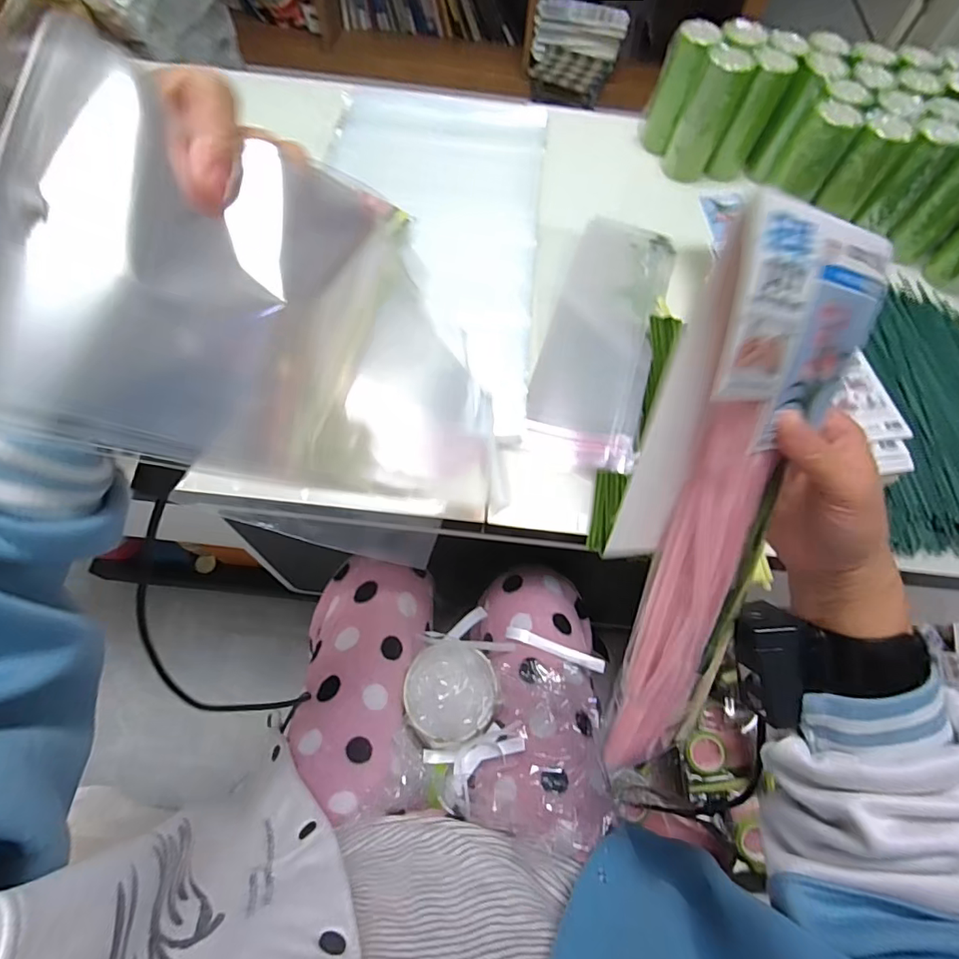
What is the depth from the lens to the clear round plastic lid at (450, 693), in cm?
52.3
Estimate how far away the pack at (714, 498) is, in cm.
25.8
